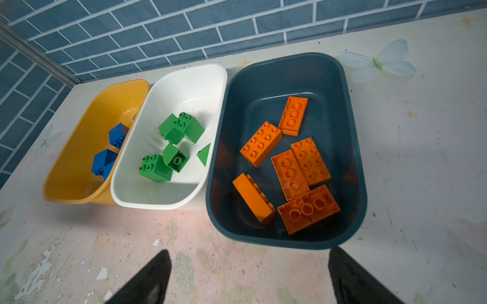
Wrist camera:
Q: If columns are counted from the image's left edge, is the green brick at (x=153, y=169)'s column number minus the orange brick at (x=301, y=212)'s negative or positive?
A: Negative
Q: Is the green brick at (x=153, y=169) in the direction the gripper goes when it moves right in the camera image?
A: No
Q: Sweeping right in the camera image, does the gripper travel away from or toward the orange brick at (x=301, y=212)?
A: Toward
